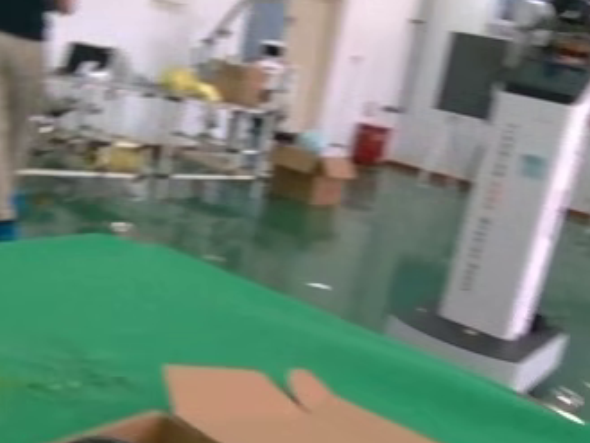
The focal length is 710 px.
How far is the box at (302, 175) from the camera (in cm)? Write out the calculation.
Actual span ~ 62.0 cm
Opposite edges: (273, 169), (346, 185)
Span in pixels = sqrt((346 - 273)**2 + (185 - 169)**2) = 75 px
Depth = focal length * actual span / span in pixels = 710 * 62.0 / 75 = 586.9 cm
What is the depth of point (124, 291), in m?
0.80
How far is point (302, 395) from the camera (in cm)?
62.5
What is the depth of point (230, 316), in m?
0.79
